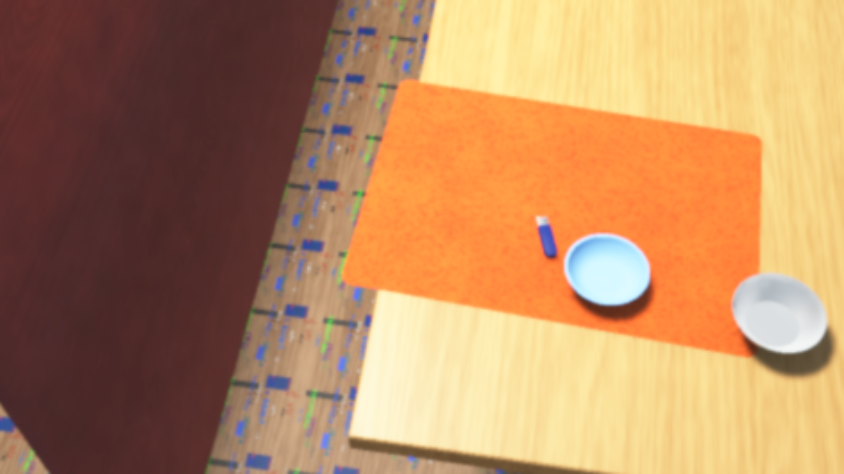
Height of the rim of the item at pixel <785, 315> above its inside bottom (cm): 2.4
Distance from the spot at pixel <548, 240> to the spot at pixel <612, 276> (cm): 7.9
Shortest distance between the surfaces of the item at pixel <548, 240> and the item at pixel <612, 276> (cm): 1.7
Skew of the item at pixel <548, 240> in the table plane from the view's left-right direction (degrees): 82
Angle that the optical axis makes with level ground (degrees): 55
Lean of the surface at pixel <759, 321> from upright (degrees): 90
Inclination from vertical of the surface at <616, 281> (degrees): 89
